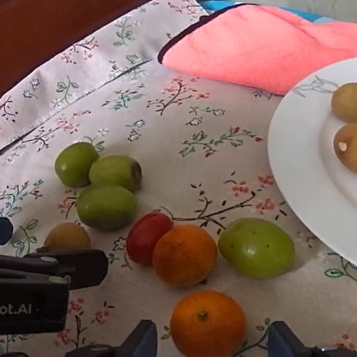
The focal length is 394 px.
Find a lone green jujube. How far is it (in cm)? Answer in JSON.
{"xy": [256, 247], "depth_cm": 17.8}
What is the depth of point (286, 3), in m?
0.41
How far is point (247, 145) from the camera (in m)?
0.26
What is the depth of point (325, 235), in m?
0.18
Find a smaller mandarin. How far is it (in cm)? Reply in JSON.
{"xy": [208, 324], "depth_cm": 15.8}
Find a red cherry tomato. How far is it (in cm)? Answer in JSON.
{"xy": [148, 237], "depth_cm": 20.3}
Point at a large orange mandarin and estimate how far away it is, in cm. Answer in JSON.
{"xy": [184, 255], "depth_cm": 18.3}
